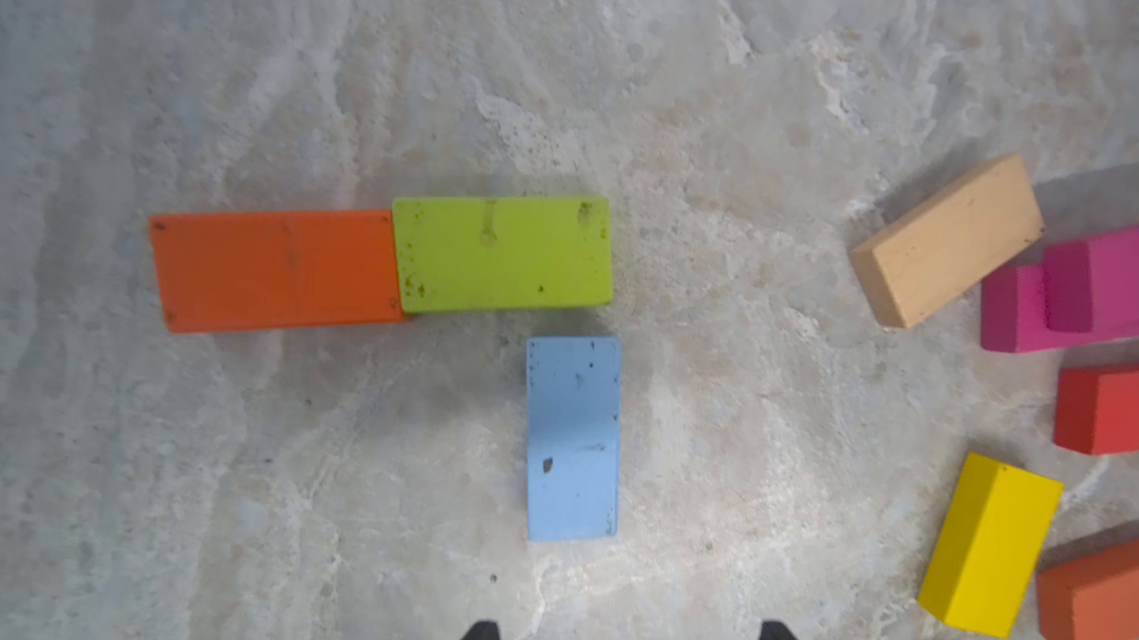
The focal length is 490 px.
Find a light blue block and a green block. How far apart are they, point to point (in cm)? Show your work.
Light blue block: pixel (574, 439), depth ≈ 15.0 cm
Green block: pixel (502, 255), depth ≈ 14.0 cm
Difference in the image plane ≈ 5.5 cm
Depth difference = 15.0 − 14.0 = 1.0 cm
Distance = √(difference in the image plane² + depth difference²) = √(5.5² + 1.0²) = 5.6 cm
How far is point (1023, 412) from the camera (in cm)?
19.2
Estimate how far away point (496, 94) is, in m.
0.149
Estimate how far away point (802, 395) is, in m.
0.176
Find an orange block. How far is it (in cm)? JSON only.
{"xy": [274, 269], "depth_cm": 13.3}
